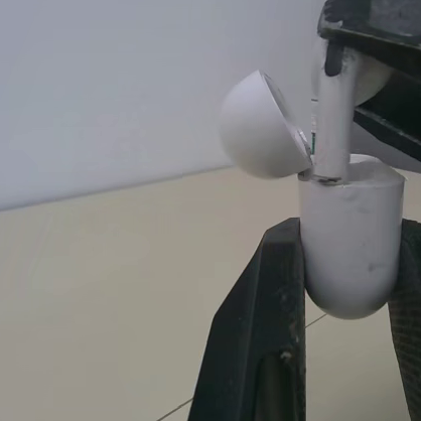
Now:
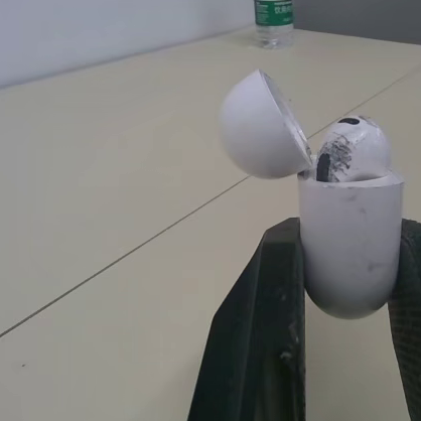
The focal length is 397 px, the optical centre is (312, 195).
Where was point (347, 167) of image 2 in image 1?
moved
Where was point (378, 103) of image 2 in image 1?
out of view
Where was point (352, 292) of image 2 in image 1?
moved
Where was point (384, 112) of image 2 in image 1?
out of view
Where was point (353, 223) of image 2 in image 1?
moved
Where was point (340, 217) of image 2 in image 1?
moved
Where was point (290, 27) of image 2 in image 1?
hidden
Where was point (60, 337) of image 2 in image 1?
out of view
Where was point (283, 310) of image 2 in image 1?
on the gripper
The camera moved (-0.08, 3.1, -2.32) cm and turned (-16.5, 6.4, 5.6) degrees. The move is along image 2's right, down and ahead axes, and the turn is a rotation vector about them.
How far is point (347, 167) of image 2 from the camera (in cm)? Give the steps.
In image 1: it moved, so can't triangulate
Estimated depth ≈ 7.2 cm
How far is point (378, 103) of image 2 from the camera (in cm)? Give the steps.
In image 1: out of view, so can't triangulate
Estimated depth ≈ 44.3 cm
